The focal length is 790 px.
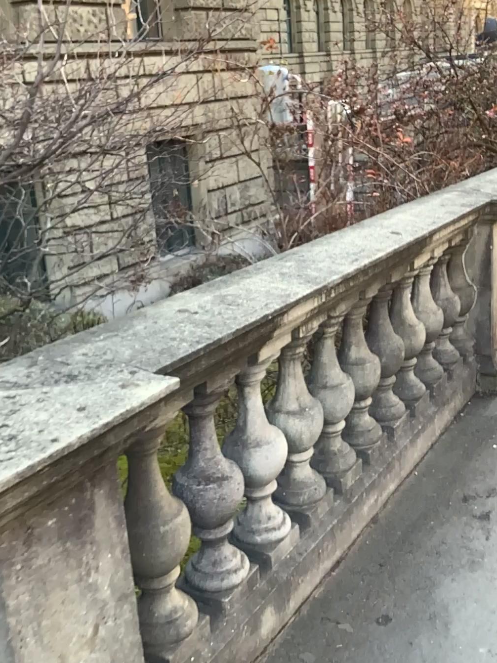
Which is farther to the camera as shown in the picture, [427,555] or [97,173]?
[427,555]

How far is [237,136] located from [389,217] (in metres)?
0.72

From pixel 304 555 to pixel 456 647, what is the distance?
530mm

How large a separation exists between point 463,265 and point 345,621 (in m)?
2.00

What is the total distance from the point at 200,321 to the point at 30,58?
821mm

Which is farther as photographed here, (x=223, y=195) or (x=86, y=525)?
(x=223, y=195)

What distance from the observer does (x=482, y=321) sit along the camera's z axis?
13.7 ft

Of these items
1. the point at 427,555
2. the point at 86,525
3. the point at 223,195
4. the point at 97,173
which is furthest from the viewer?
the point at 223,195

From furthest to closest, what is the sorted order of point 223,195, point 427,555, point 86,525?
point 223,195 > point 427,555 > point 86,525

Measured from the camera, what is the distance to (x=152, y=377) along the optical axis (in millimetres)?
1647

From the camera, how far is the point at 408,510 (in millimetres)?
3091

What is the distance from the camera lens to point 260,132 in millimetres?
3322

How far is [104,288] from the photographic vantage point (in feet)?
7.99

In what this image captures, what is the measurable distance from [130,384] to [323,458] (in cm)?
136

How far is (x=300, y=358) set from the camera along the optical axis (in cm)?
268

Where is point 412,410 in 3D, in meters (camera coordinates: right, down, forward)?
(0.72, 0.34, 3.50)

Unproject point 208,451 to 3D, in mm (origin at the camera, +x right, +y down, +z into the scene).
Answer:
(-108, 321, 2167)

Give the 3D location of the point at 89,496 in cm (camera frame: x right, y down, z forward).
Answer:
(-31, 32, 156)

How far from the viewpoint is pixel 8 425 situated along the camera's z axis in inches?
55.3

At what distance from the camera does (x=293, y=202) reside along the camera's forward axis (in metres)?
4.19

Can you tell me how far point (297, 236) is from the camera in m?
4.12

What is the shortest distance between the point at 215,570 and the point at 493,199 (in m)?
2.46
